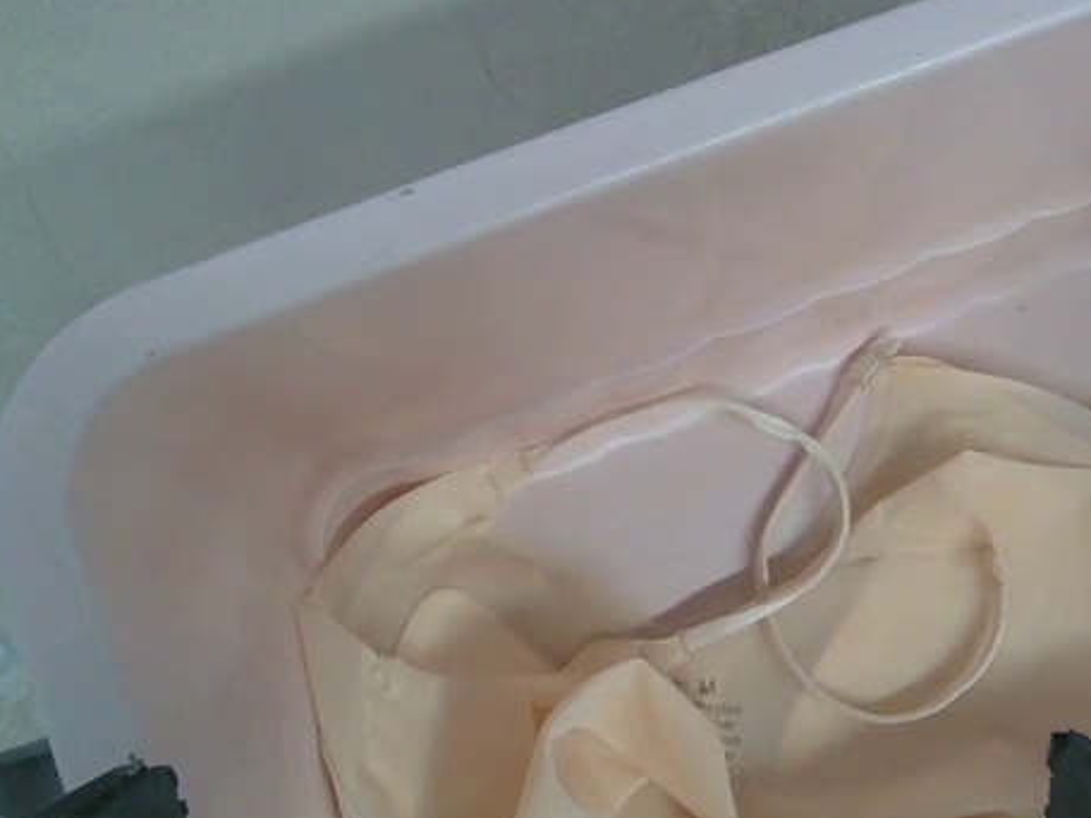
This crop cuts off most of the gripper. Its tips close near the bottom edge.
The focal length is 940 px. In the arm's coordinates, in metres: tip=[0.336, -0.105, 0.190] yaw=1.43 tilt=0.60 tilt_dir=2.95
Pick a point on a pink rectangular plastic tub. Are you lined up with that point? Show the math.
Pink rectangular plastic tub: pixel (1073, 171)
Where the gripper would land, going straight down: (593, 700)
Gap right in the picture ≈ 0.121 m
Gap up in the picture ≈ 0.125 m
Picture right, in the arm's axes = (cos(yaw), sin(yaw)) = (cos(1.43), sin(1.43)) = (0.140, 0.990)
Picture up, in the arm's axes = (-sin(yaw), cos(yaw)) = (-0.990, 0.140)
Move = gap right × picture right + gap up × picture up = 0.121 × (0.140, 0.990) + 0.125 × (-0.990, 0.140) = (-0.107, 0.137) m
New position = tip + move = (0.336, -0.105) + (-0.107, 0.137) = (0.229, 0.032) m
Distance to move = √((-0.107)² + 0.137²) = 0.174 m
Lined up (within 0.02 m)? 0.174 ≥ 0.02, so no
